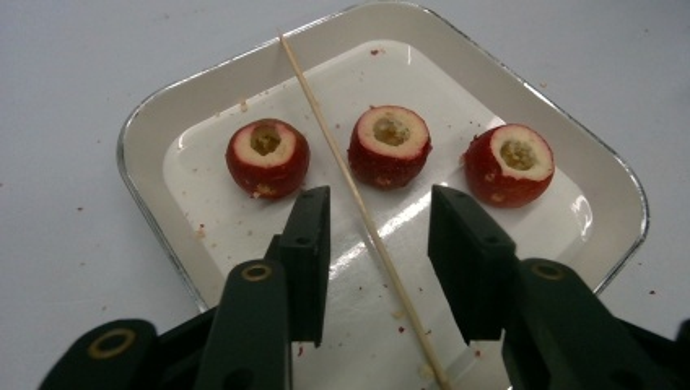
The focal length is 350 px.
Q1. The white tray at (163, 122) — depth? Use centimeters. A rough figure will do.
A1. 14 cm

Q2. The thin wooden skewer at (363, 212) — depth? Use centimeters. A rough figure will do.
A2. 13 cm

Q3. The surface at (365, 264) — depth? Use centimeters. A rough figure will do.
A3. 12 cm

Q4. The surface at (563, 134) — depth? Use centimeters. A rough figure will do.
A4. 14 cm

